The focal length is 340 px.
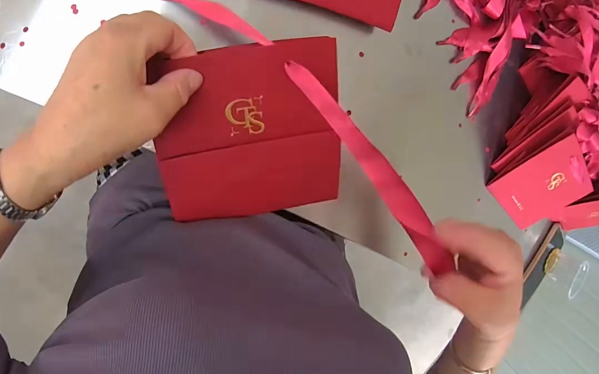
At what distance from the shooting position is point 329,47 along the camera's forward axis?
0.750ft

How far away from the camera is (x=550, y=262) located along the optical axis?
0.488m

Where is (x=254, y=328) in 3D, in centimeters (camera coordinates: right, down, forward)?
(-2.5, 8.4, 18.8)

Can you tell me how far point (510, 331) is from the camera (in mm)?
234

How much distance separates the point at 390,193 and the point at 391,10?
156 millimetres

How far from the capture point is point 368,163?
0.722 feet

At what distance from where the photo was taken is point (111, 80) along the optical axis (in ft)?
0.491

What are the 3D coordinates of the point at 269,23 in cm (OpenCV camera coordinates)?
(-2.0, -13.5, 25.7)

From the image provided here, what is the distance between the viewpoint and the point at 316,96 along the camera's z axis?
0.218 m

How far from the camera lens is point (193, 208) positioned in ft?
0.857

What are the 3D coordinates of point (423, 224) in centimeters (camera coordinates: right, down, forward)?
(8.4, 2.4, 21.7)

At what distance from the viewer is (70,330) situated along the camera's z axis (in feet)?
0.510

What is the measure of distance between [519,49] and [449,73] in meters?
0.164

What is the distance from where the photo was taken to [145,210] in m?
0.280
